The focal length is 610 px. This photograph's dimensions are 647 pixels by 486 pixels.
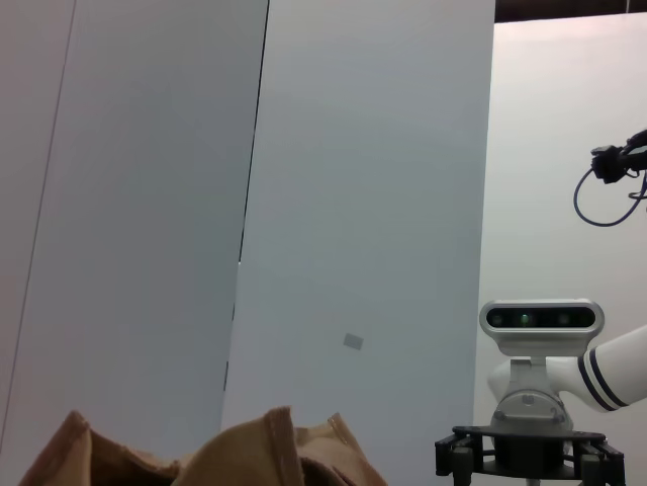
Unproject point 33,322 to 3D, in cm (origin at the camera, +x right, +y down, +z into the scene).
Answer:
(-27.8, 7.6, 61.1)

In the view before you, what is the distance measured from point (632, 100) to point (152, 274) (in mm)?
1597

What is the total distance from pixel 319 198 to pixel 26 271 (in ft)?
1.827

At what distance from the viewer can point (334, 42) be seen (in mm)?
1060

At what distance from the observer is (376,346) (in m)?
1.079

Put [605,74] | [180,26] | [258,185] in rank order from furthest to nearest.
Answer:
[605,74]
[258,185]
[180,26]

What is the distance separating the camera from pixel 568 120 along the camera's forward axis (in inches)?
72.33

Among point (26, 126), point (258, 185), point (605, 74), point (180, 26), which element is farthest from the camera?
point (605, 74)

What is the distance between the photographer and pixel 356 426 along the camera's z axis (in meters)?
1.072

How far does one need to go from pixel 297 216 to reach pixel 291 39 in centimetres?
30.0

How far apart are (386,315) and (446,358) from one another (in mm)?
128

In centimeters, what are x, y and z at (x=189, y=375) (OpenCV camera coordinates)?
(-17.0, 17.3, 82.6)

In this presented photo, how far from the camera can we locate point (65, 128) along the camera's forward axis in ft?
2.098

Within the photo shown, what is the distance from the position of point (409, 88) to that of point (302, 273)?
0.377 m

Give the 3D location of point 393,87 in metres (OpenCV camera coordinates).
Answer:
(0.135, -0.277, 1.083)

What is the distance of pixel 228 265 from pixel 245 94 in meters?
0.269

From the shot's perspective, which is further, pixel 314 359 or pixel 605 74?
pixel 605 74

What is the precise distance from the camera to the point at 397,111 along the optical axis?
1087 millimetres

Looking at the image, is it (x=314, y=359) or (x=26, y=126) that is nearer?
(x=26, y=126)

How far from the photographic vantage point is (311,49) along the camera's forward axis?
1060 millimetres

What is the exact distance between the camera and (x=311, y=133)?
106.9 cm

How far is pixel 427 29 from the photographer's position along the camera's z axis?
1084 millimetres

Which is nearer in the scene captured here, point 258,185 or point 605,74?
point 258,185
